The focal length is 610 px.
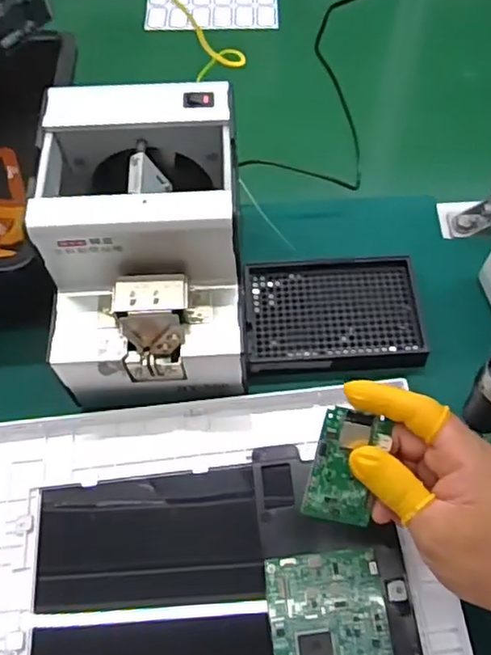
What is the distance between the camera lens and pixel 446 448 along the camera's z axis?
1.044ft

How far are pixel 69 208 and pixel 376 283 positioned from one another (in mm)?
247

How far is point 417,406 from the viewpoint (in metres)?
0.328

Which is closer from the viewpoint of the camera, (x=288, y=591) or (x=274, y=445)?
(x=288, y=591)

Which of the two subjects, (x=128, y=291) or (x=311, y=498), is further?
(x=128, y=291)

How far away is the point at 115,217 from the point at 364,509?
0.224 meters

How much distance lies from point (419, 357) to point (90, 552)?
361 mm

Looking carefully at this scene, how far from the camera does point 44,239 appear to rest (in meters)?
0.372

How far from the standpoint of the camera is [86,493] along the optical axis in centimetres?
59.1

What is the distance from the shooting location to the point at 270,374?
1.520ft

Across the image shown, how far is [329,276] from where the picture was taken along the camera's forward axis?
1.638 feet

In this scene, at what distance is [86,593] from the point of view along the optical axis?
1.918 ft

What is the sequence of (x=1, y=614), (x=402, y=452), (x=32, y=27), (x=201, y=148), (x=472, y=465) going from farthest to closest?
(x=32, y=27)
(x=201, y=148)
(x=1, y=614)
(x=402, y=452)
(x=472, y=465)

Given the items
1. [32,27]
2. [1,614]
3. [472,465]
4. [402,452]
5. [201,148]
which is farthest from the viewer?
[32,27]

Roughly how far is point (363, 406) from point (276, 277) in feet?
0.604

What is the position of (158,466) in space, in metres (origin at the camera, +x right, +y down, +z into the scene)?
(-0.060, 0.096, 0.426)

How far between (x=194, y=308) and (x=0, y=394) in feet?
0.916

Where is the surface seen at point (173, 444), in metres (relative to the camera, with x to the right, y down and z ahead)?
(-0.051, 0.083, 0.435)

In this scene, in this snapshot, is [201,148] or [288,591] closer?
[288,591]

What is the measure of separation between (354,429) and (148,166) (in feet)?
0.715

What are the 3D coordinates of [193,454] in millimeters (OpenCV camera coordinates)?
(-36, 90, 433)

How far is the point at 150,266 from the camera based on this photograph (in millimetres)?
411

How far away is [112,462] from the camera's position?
0.430 meters
